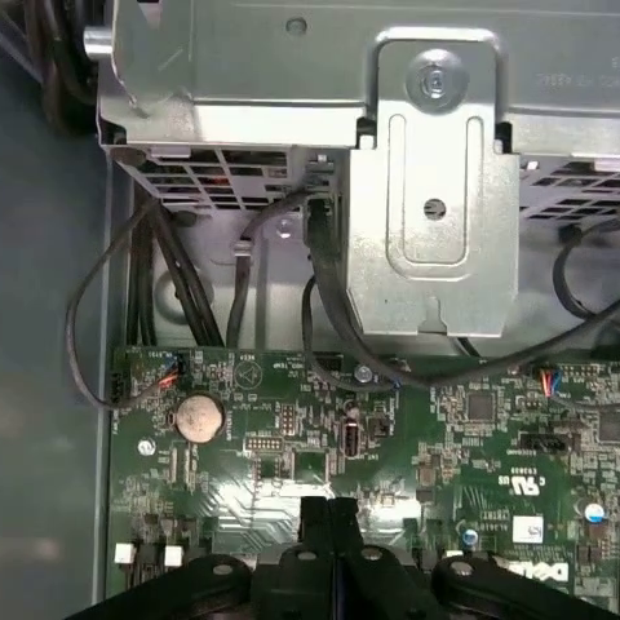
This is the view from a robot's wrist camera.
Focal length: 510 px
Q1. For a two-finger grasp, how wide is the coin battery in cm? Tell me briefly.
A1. roughly 2.1 cm

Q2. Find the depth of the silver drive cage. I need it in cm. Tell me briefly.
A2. The depth is 14.4 cm.

